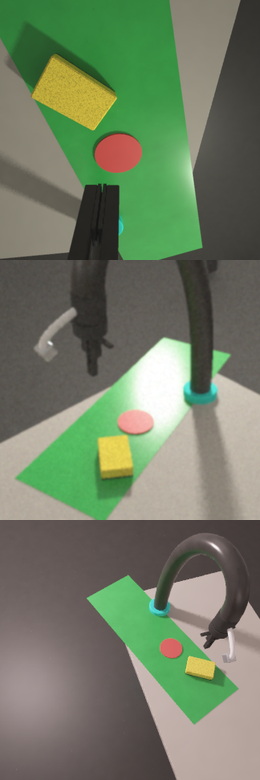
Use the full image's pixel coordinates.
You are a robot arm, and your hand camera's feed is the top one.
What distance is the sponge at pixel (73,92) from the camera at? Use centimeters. about 27.0 cm
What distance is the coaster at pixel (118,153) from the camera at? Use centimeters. about 36.3 cm
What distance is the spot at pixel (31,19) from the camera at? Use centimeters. about 24.5 cm
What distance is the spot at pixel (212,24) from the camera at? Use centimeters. about 28.3 cm
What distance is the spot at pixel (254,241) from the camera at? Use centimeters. about 220.9 cm
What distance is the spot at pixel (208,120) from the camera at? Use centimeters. about 133.1 cm
